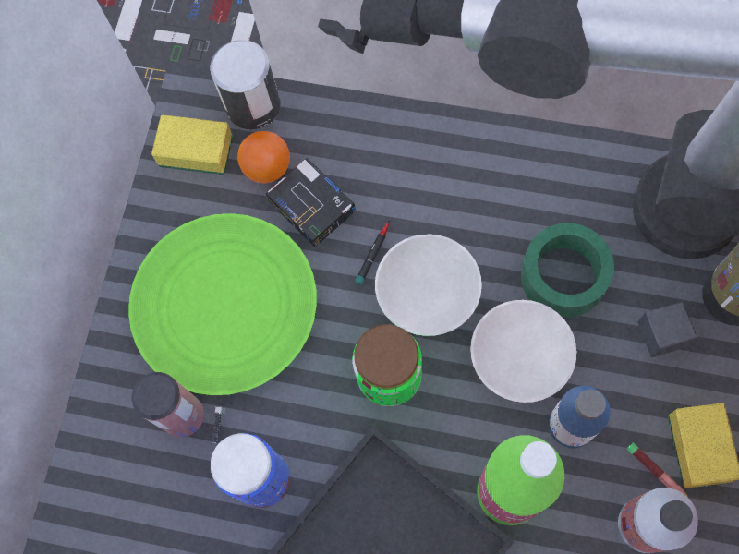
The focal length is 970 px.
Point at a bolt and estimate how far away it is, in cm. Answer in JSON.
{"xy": [217, 422], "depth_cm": 116.7}
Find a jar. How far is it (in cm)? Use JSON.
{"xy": [249, 470], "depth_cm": 100.4}
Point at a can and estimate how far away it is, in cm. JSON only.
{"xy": [167, 404], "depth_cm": 104.9}
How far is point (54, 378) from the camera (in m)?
1.313
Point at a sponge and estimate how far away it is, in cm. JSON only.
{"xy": [192, 144], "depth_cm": 125.0}
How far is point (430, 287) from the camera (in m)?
1.211
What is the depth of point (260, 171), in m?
1.220
